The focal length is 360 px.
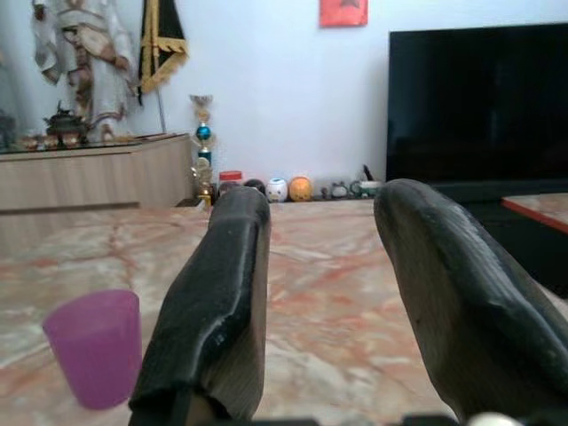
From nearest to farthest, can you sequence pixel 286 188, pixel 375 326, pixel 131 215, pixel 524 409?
pixel 524 409 < pixel 375 326 < pixel 131 215 < pixel 286 188

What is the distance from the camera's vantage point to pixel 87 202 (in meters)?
1.085

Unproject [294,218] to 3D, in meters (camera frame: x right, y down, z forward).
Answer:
(0.021, 0.017, 0.827)

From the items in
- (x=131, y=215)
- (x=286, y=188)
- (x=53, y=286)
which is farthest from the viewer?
(x=286, y=188)

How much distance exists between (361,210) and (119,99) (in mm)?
1029

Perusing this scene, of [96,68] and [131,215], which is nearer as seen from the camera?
[131,215]

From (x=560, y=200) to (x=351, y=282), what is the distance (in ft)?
2.333

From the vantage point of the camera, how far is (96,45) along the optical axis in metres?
1.252

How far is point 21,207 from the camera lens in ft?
3.581

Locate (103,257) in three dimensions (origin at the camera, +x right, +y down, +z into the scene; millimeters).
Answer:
(-331, 84, 650)

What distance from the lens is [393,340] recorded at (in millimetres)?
374

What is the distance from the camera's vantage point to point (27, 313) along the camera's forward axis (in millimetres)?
469

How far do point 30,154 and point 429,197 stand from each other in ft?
4.093

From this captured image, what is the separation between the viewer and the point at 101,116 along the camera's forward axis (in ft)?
4.292

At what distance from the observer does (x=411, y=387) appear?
1.017 feet

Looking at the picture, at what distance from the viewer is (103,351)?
280 mm

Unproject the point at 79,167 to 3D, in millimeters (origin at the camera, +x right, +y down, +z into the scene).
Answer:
(-606, -131, 1049)

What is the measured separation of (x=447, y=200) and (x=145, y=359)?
0.233 feet

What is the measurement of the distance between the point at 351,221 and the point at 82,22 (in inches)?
46.50

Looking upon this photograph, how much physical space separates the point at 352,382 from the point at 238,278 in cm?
30.2

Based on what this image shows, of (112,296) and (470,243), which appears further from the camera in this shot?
(112,296)

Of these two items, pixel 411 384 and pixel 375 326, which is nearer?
pixel 411 384

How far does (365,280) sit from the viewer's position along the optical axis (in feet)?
1.675
